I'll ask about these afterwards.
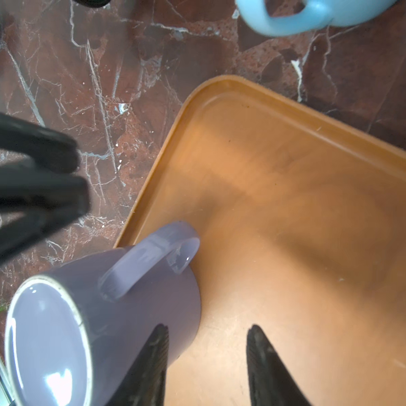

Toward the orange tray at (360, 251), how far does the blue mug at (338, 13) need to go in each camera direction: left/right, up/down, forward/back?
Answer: 1.6 cm right / 12.2 cm down / 0.6 cm forward
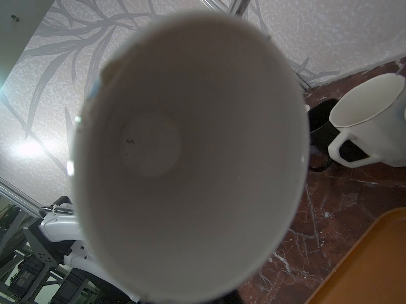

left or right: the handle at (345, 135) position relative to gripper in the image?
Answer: Right
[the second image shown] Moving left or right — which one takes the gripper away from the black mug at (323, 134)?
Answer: Left
